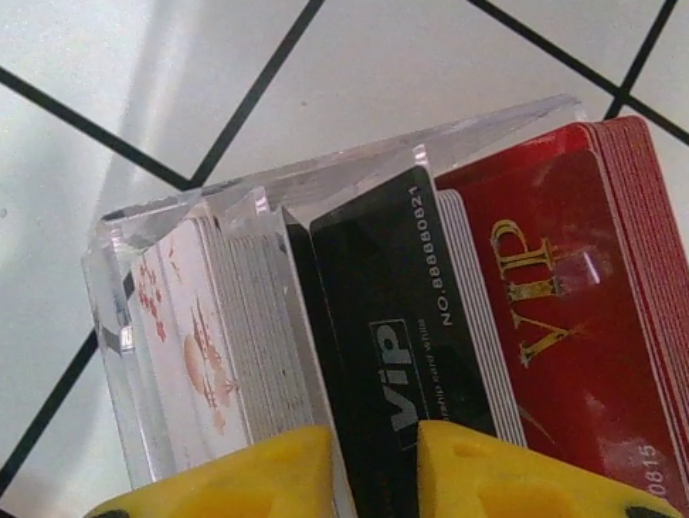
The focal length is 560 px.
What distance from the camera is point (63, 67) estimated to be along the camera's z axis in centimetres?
16.1

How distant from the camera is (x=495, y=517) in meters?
0.071

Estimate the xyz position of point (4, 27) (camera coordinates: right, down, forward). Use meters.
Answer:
(-0.097, -0.066, 0.160)

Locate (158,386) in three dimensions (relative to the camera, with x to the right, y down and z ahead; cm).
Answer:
(-4.7, 3.2, 14.4)

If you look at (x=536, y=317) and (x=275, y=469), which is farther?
(x=536, y=317)

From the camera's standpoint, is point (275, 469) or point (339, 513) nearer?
point (275, 469)

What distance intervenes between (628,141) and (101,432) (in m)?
0.147

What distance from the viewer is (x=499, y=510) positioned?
71 mm

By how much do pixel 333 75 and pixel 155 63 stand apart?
53 mm

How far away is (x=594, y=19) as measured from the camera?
18.2cm

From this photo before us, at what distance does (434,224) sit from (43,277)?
114mm

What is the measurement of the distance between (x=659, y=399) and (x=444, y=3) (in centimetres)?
13.6

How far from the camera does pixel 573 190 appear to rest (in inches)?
3.77

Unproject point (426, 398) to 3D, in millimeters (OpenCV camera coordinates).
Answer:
(17, 28, 113)

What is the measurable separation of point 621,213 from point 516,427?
4.2cm

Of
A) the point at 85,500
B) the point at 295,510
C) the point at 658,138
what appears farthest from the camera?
the point at 658,138

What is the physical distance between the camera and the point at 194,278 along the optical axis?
110 mm

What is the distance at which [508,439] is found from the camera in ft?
0.324

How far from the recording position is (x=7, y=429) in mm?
152

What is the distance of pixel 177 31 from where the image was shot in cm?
16.5

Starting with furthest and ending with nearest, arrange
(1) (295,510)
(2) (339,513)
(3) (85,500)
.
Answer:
(3) (85,500) > (2) (339,513) > (1) (295,510)

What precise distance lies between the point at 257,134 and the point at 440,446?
0.373ft

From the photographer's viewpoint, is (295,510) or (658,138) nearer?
(295,510)
